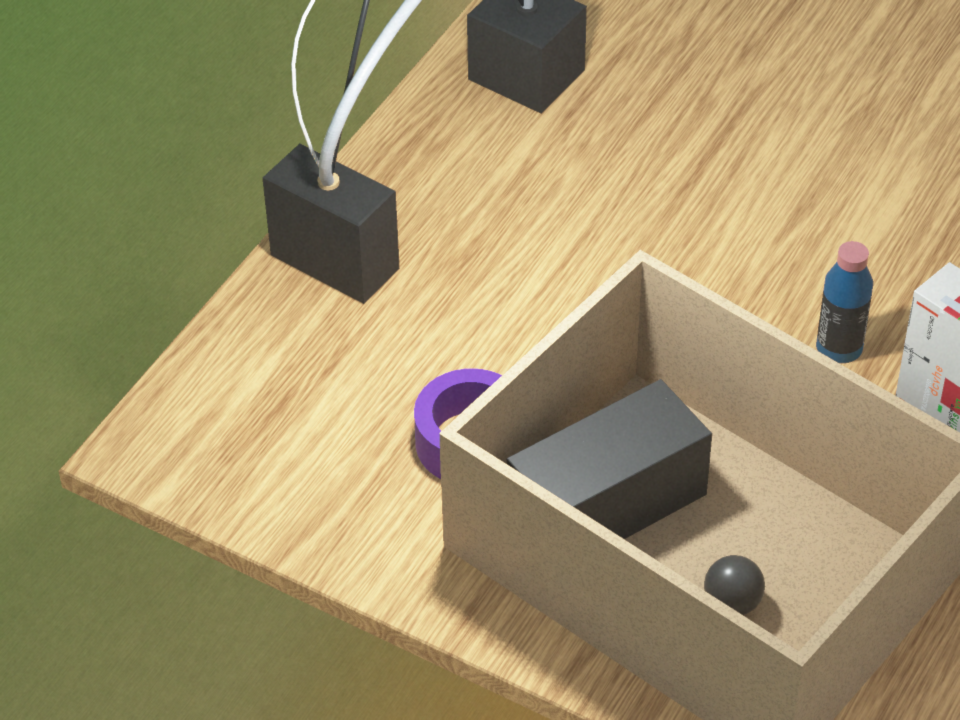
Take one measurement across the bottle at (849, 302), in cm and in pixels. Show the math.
Actual size ~ 4.7 cm
Edges: (822, 298), (869, 305)
Size in the image = sqrt((869 - 822)**2 + (305 - 298)**2) = 48 px
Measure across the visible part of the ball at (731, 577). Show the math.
Actual size ~ 5.6 cm
Edges: (711, 565), (762, 597)
Size in the image = sqrt((762 - 711)**2 + (597 - 565)**2) = 60 px
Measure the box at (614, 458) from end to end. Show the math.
Actual size ~ 12.3 cm
Edges: (592, 414), (649, 525)
Size in the image = sqrt((649 - 592)**2 + (525 - 414)**2) = 125 px
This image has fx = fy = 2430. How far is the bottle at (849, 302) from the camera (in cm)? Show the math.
Distance = focal length * actual size / size in the image = 2430 * 4.7 / 48 = 237.9 cm
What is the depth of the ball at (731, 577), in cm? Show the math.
Distance = focal length * actual size / size in the image = 2430 * 5.6 / 60 = 226.8 cm
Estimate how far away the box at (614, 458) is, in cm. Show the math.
Distance = focal length * actual size / size in the image = 2430 * 12.3 / 125 = 239.1 cm
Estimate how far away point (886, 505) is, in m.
2.322
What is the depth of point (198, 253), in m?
3.475
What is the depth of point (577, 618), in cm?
224.3
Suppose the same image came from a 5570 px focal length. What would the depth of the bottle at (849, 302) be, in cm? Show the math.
Distance = focal length * actual size / size in the image = 5570 * 4.7 / 48 = 545.4 cm
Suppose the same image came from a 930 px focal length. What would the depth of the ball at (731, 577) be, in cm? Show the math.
Distance = focal length * actual size / size in the image = 930 * 5.6 / 60 = 86.8 cm
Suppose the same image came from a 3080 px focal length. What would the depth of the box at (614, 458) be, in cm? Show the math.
Distance = focal length * actual size / size in the image = 3080 * 12.3 / 125 = 303.1 cm
